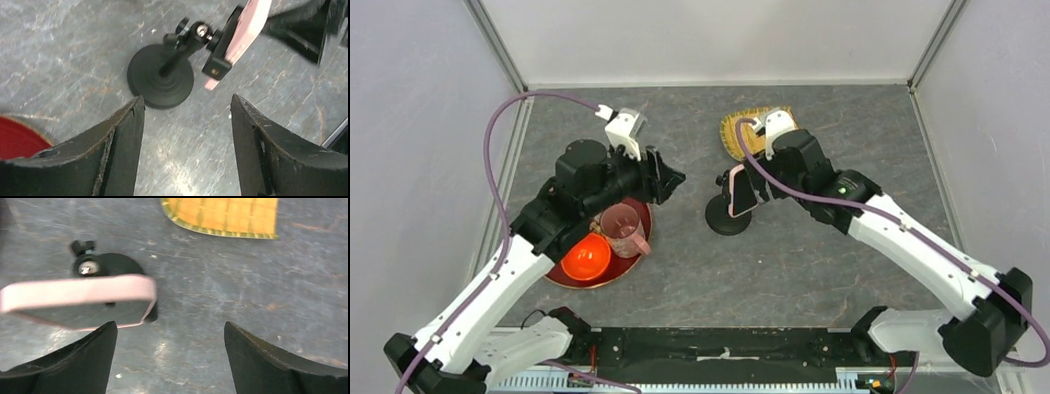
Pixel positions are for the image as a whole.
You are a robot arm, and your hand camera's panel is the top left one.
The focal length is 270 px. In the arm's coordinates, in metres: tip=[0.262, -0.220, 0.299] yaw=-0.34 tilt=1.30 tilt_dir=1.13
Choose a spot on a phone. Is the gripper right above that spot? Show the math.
Phone: pixel (251, 21)
Going straight down, the gripper lands at: (127, 153)
Offset right in the picture ~ 0.070 m
Offset up in the picture ~ 0.087 m
Picture right, in the arm's axes = (cos(yaw), sin(yaw)) = (cos(-0.34), sin(-0.34)) = (0.943, -0.333)
Picture up, in the arm's axes = (-sin(yaw), cos(yaw)) = (0.333, 0.943)
Move = offset right * picture right + offset up * picture up = 0.070 * (0.943, -0.333) + 0.087 * (0.333, 0.943) = (0.095, 0.059) m
Target = tip + move = (0.262, -0.220) + (0.095, 0.059) = (0.357, -0.161) m
Length of the move = sqrt(0.095**2 + 0.059**2) = 0.112 m
Lined up (within 0.02 m)? 0.112 >= 0.02, so no
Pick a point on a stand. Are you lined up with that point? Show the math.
Stand: pixel (160, 81)
Going straight down, the gripper lands at: (127, 153)
Offset right in the picture ~ 0.042 m
Offset up in the picture ~ 0.109 m
Picture right, in the arm's axes = (cos(yaw), sin(yaw)) = (cos(-0.34), sin(-0.34)) = (0.943, -0.333)
Picture up, in the arm's axes = (-sin(yaw), cos(yaw)) = (0.333, 0.943)
Move = offset right * picture right + offset up * picture up = 0.042 * (0.943, -0.333) + 0.109 * (0.333, 0.943) = (0.076, 0.089) m
Target = tip + move = (0.262, -0.220) + (0.076, 0.089) = (0.338, -0.131) m
Length of the move = sqrt(0.076**2 + 0.089**2) = 0.117 m
Lined up (within 0.02 m)? 0.117 >= 0.02, so no
